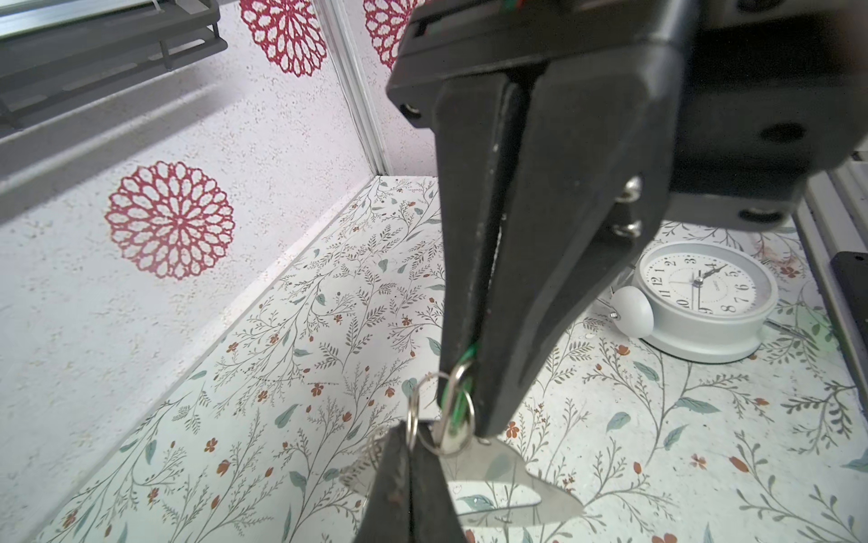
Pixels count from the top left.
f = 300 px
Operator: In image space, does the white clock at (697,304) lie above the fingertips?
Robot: yes
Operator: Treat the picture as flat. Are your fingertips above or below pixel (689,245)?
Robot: below
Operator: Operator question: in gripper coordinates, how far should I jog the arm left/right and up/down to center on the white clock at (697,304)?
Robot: 0.274 m to the right and 0.066 m down
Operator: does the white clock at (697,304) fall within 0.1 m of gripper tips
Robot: no
